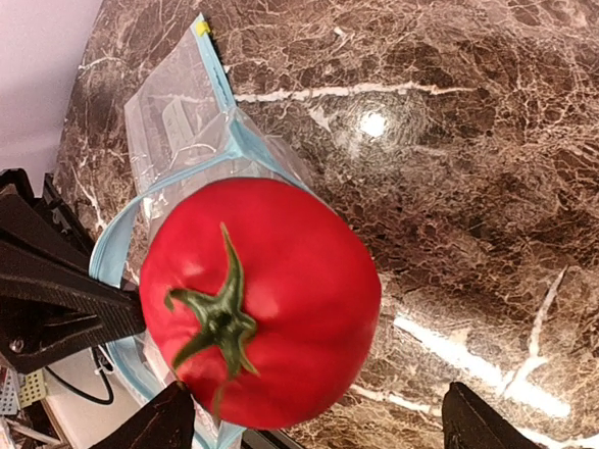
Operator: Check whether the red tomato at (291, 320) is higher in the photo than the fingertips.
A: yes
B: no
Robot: A
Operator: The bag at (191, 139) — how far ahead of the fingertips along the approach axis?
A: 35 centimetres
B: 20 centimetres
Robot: B
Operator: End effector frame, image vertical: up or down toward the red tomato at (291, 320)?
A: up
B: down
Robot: A
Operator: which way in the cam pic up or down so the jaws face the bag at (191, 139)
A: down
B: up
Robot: B
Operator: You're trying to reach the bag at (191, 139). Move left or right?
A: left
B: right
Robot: A
